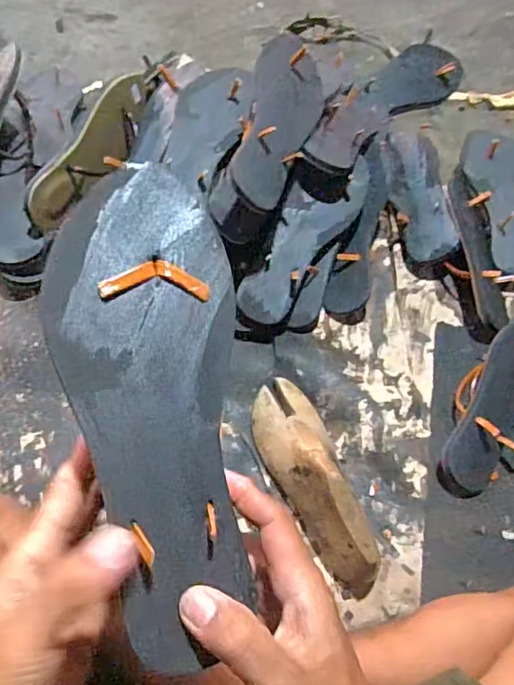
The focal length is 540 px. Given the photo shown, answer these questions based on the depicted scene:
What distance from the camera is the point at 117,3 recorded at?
100.1cm

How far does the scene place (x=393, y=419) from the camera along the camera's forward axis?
0.654 metres

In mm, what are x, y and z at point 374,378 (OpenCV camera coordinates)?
(147, 47, 684)

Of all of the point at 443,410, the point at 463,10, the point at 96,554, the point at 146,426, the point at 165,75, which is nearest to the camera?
the point at 96,554

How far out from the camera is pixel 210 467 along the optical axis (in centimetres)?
27.1

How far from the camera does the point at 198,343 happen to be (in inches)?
10.78

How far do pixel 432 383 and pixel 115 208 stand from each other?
516 mm

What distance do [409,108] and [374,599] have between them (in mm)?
703

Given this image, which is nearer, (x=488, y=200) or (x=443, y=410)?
(x=443, y=410)

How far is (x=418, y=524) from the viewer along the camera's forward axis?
1.993 ft

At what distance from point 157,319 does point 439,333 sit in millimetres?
534

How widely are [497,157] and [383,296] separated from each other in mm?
238

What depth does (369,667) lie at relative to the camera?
1.415 feet

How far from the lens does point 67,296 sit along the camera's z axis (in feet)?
0.846

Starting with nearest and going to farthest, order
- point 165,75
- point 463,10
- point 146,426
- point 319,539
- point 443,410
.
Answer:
point 146,426 < point 319,539 < point 443,410 < point 165,75 < point 463,10

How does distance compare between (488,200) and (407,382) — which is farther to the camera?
(488,200)

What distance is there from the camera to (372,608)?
1.873 ft

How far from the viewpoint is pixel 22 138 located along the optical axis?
74.3 cm

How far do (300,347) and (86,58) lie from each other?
2.098ft

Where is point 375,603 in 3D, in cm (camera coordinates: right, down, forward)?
(12.9, 28.4, 57.2)

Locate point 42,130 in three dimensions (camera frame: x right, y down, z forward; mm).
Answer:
(-300, -293, 771)

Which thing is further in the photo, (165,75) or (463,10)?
(463,10)

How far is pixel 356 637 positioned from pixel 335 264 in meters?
0.449
